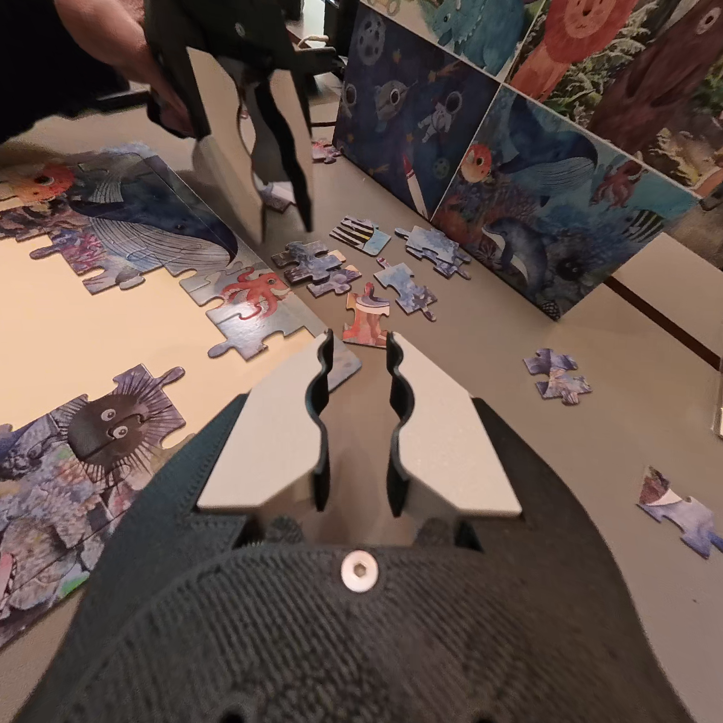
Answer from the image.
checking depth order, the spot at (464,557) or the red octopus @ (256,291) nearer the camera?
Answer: That's the spot at (464,557).
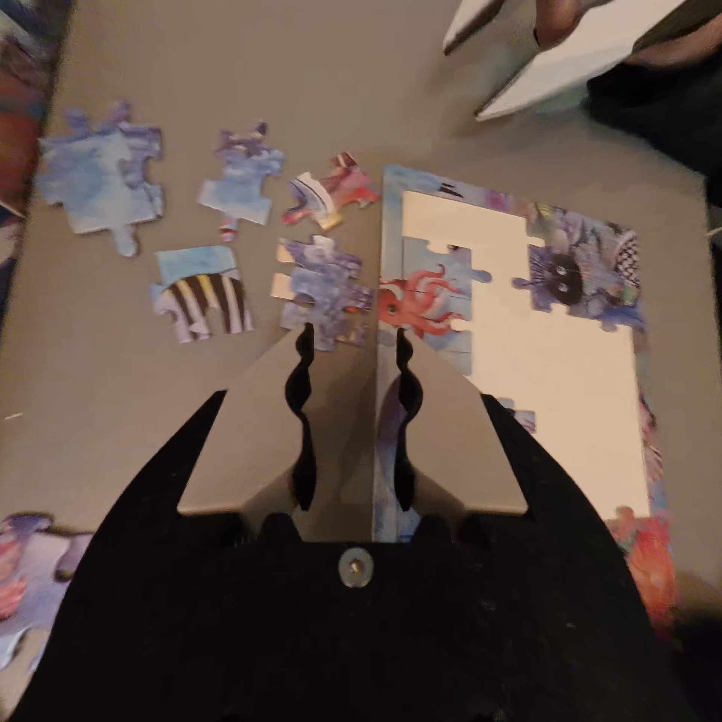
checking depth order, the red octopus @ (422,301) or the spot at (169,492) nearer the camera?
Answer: That's the spot at (169,492).
